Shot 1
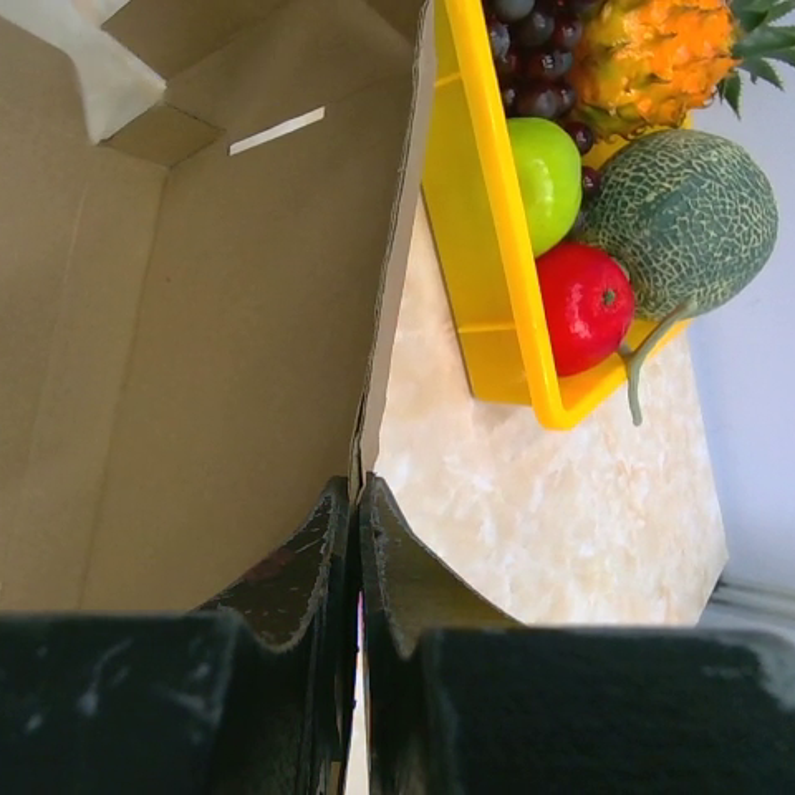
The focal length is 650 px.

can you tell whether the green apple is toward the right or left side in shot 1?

right

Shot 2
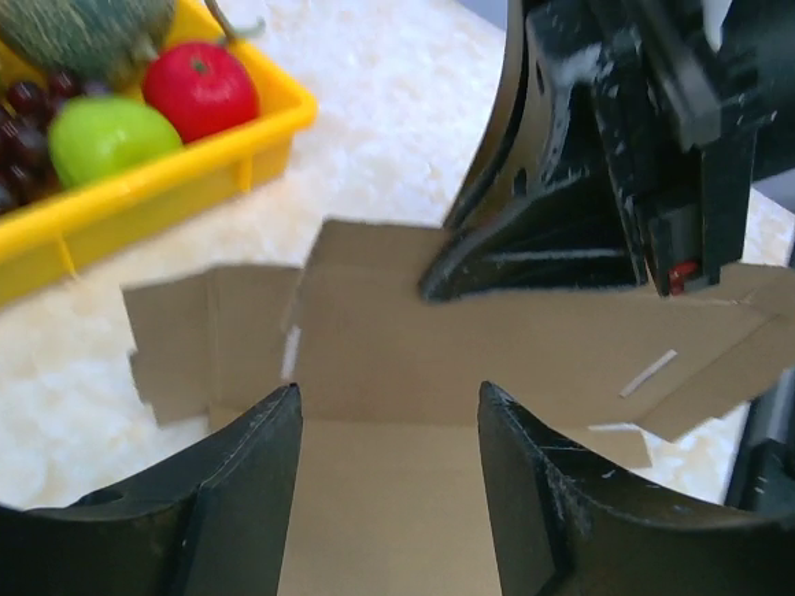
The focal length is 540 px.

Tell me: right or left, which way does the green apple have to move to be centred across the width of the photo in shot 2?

right

